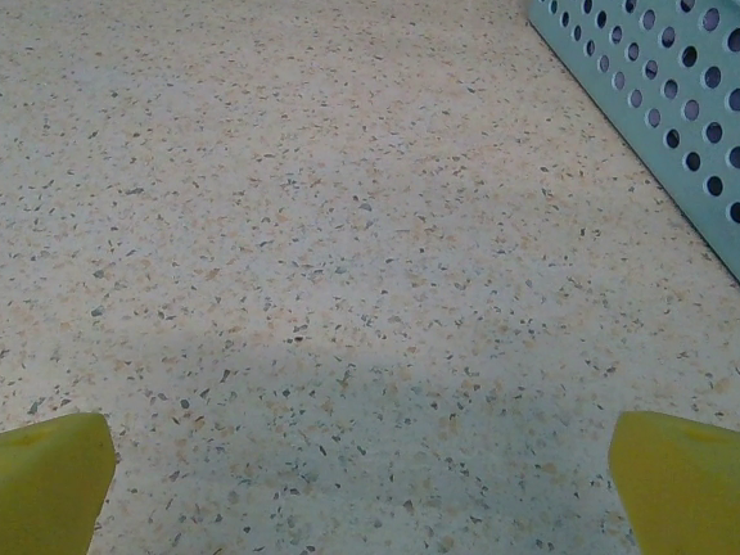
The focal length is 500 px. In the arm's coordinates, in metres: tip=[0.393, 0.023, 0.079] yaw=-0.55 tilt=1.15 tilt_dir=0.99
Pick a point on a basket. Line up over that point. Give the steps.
Basket: at (660, 40)
Spot straight below the gripper: (344, 517)
Gap right in the picture ≈ 0.135 m
Gap up in the picture ≈ 0.176 m
Picture right, in the arm's axes = (cos(yaw), sin(yaw)) = (cos(-0.55), sin(-0.55)) = (0.853, -0.523)
Picture up, in the arm's axes = (-sin(yaw), cos(yaw)) = (0.523, 0.853)
Move = gap right × picture right + gap up × picture up = 0.135 × (0.853, -0.523) + 0.176 × (0.523, 0.853) = (0.207, 0.080) m
New position = tip + move = (0.393, 0.023) + (0.207, 0.080) = (0.600, 0.103) m
Length of the move = √(0.207² + 0.080²) = 0.222 m
Lined up already (within 0.02 m)? 0.222 ≥ 0.02, so no
